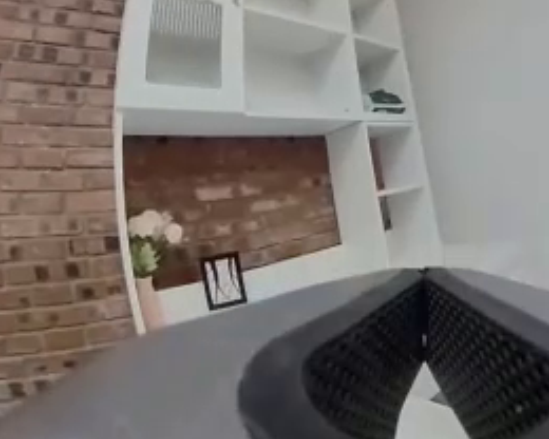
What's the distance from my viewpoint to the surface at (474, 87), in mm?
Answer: about 1127mm
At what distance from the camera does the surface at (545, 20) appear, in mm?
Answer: about 759mm
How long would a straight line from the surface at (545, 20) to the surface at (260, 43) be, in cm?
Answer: about 117.2cm
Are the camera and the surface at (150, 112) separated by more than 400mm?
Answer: yes
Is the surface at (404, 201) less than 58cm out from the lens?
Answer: no
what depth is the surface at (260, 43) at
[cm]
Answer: about 109.9cm
